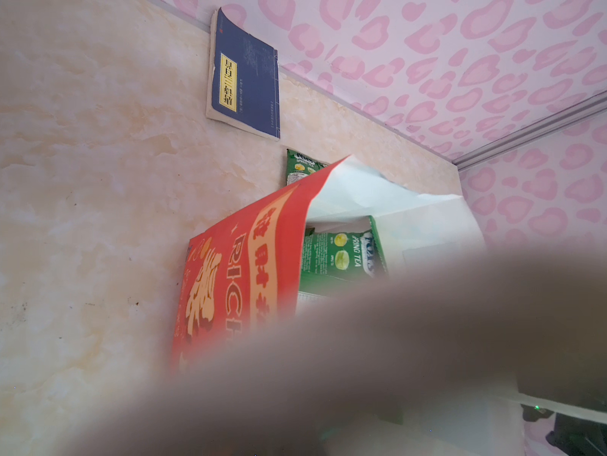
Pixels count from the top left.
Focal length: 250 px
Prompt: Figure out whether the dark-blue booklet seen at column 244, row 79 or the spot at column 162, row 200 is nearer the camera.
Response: The spot at column 162, row 200, I think.

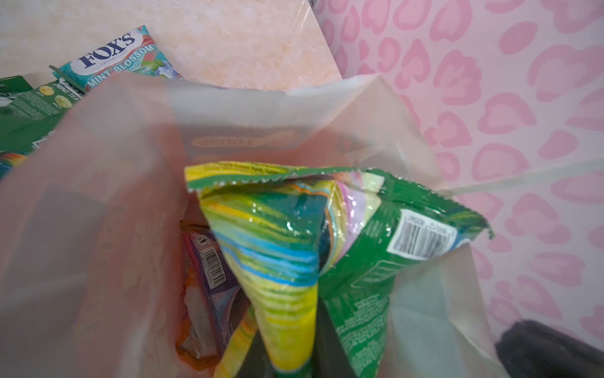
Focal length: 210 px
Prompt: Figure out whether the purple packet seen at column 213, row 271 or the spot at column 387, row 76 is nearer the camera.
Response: The purple packet seen at column 213, row 271, I think.

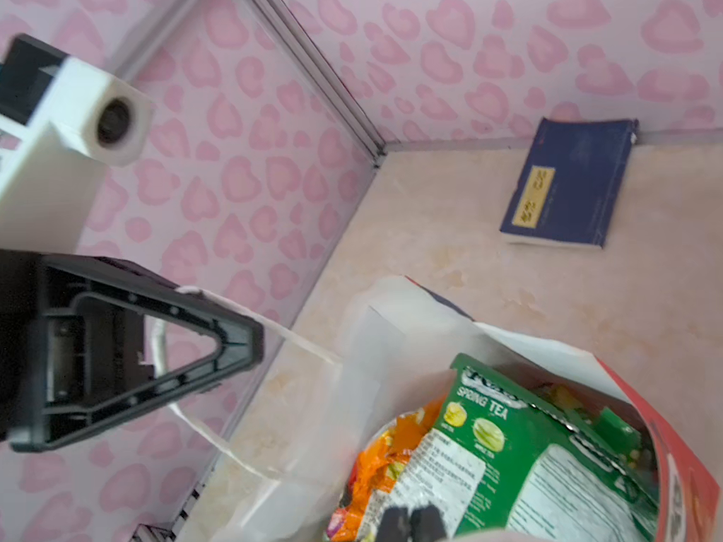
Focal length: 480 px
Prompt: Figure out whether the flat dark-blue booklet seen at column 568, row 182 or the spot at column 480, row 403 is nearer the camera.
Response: The spot at column 480, row 403, I think.

